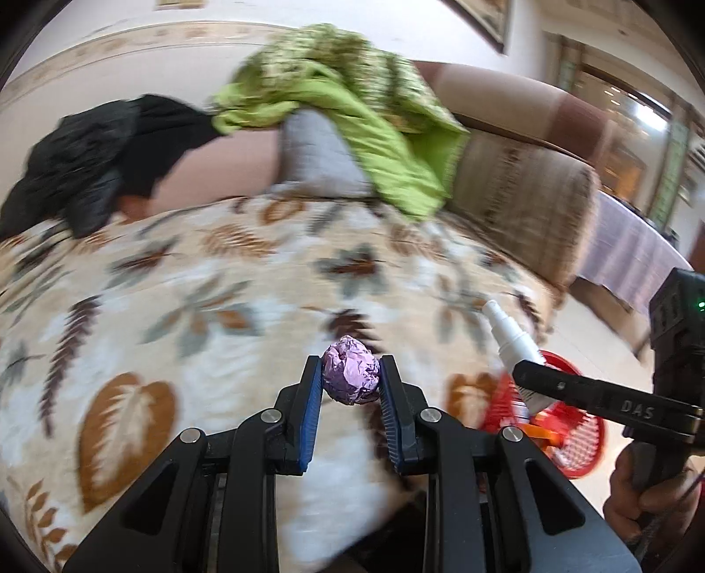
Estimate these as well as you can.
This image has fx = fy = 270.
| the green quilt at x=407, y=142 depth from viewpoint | 75.6 cm |
